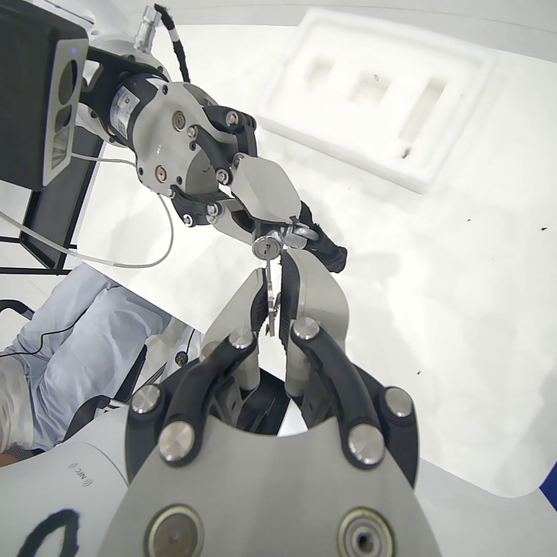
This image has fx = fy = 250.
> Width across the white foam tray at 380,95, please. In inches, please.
8.7in
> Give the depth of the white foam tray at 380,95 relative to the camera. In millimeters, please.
368mm
